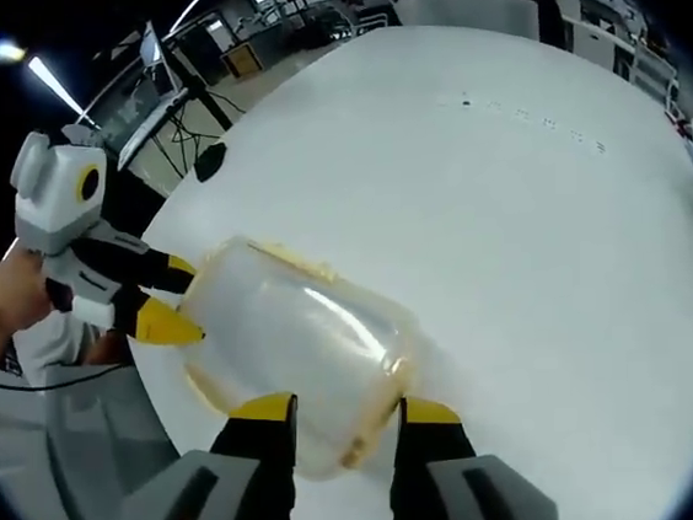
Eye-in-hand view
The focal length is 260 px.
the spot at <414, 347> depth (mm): 182
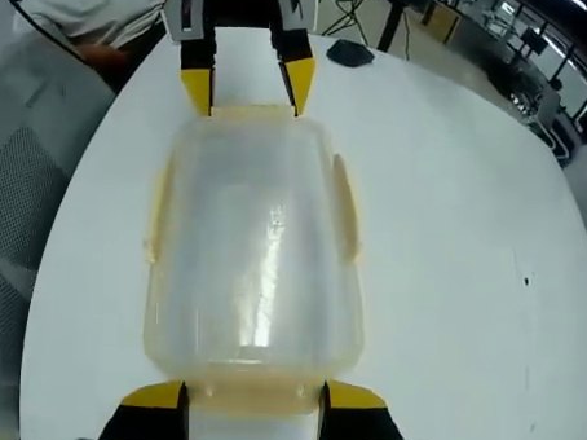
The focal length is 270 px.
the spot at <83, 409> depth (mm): 127
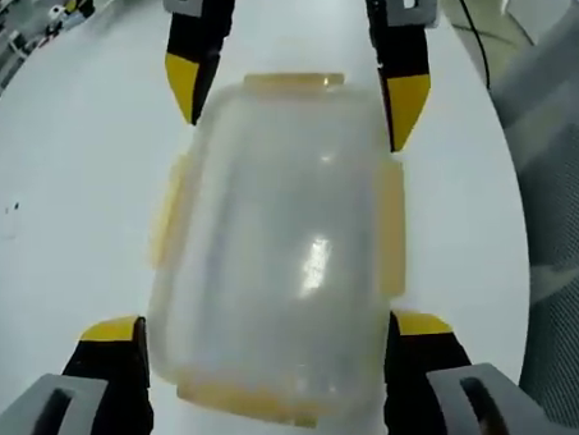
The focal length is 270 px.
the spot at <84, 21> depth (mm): 434
